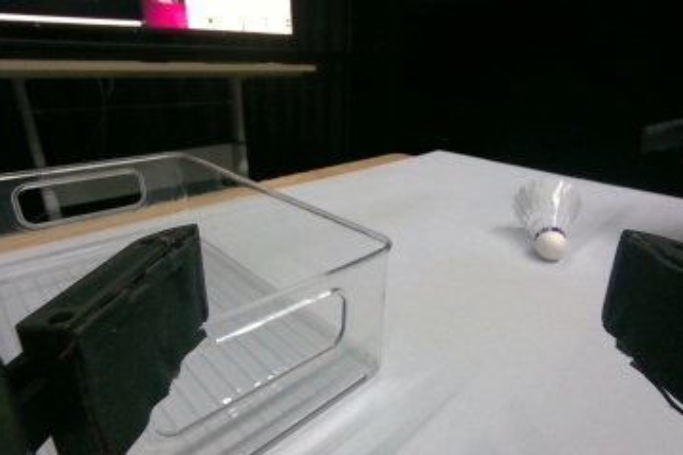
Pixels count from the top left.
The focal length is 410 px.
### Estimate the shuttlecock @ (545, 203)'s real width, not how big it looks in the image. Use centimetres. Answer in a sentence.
Width-wise, the shuttlecock @ (545, 203) comes in at 5.6 cm.

